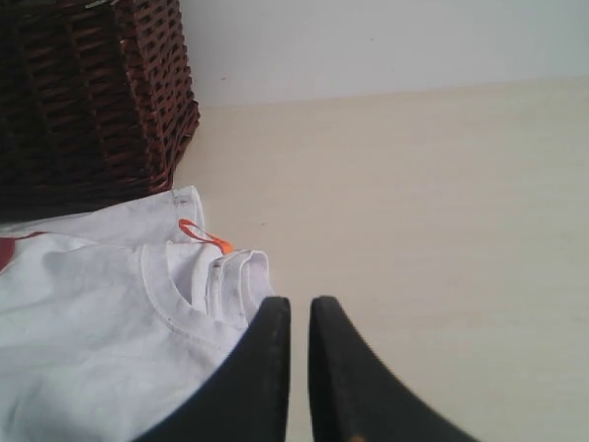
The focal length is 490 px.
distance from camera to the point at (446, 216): 438 millimeters
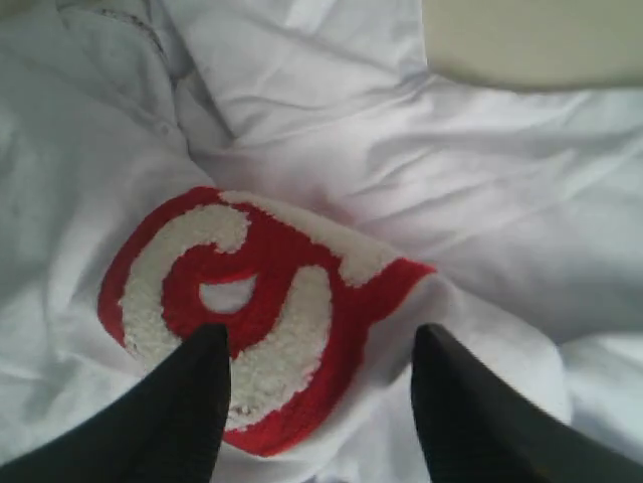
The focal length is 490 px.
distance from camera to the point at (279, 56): 202 millimeters
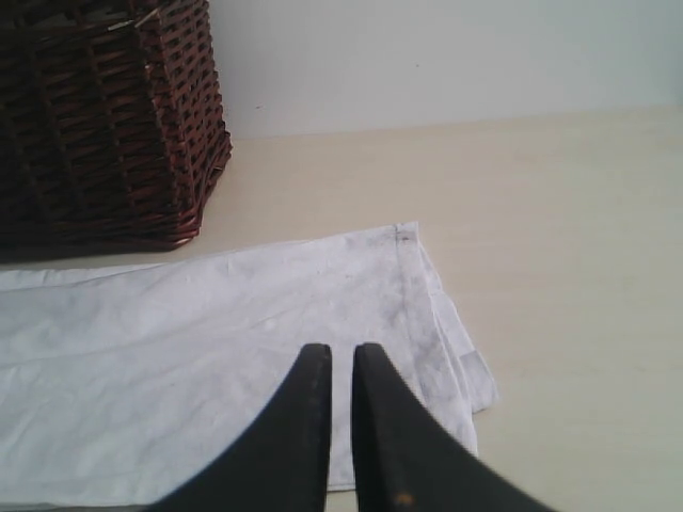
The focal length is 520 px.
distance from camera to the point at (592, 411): 308 millimeters
